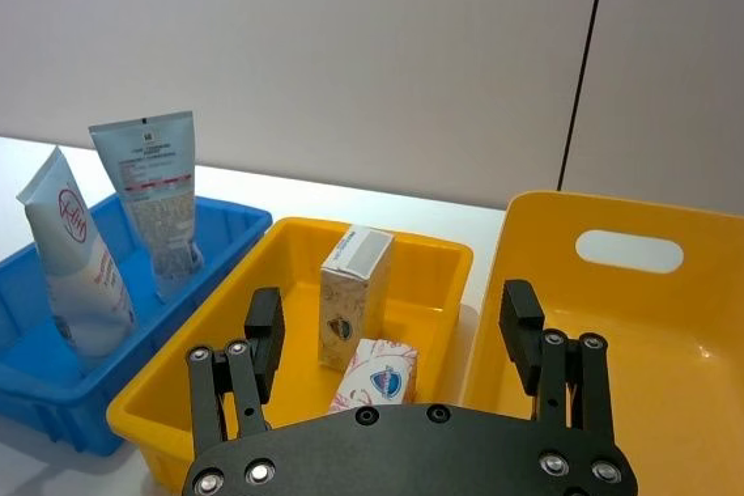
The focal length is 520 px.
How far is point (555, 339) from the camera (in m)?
0.155
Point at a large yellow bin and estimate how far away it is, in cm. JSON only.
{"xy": [697, 334], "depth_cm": 41.6}
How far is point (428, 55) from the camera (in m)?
0.531
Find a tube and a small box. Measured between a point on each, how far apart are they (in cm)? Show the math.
Tube: at (89, 300), depth ≈ 34.7 cm
Small box: at (357, 267), depth ≈ 34.0 cm
Difference across the image ≈ 18.4 cm
Depth difference = 34.7 - 34.0 = 0.7 cm
Total distance = √(difference across the image² + depth difference²) = √(18.4² + 0.7²) = 18.4 cm
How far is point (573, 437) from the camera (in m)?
0.114
